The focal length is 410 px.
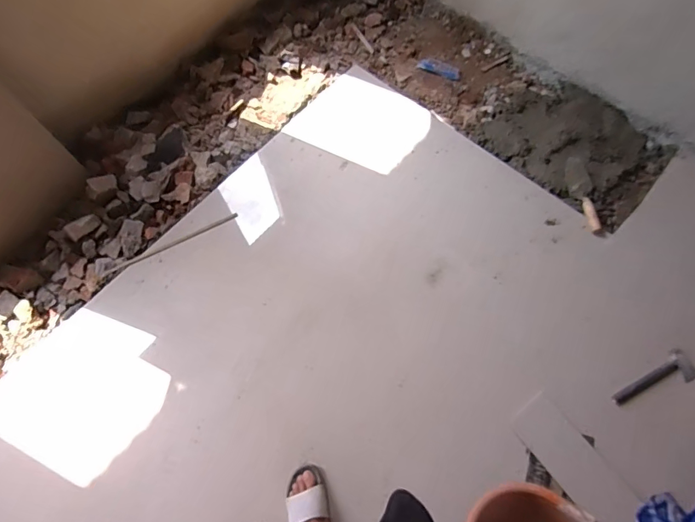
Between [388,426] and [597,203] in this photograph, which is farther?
[597,203]

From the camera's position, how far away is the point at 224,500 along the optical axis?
1121 mm

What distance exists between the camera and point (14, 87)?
1.274m

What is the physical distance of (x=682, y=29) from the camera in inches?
55.76

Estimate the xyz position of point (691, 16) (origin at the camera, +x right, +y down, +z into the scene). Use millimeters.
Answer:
(1160, -822, 1381)

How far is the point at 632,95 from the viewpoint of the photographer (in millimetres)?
1621

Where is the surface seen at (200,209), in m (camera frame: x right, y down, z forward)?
(-0.513, -0.179, 1.431)

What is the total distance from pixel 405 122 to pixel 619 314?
3.265ft

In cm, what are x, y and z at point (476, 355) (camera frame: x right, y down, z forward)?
(40.0, 29.0, 126.9)

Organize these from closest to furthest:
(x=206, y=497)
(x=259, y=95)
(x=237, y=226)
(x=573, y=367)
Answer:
(x=206, y=497)
(x=573, y=367)
(x=237, y=226)
(x=259, y=95)

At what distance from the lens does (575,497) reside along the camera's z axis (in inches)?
44.61

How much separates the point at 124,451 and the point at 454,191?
1.332 meters

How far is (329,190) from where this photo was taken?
1.500 m

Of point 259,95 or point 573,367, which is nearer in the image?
point 573,367

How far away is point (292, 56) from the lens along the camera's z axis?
1709mm

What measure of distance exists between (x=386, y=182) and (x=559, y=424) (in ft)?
3.098

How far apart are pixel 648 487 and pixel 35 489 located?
1.737m

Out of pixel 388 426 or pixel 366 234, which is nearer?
pixel 388 426

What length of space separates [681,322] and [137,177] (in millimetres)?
1933

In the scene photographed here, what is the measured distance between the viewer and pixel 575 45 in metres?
1.649

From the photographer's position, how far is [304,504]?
1.093m

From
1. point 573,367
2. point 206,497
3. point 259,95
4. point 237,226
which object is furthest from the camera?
point 259,95

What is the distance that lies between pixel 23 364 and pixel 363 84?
157.7 centimetres
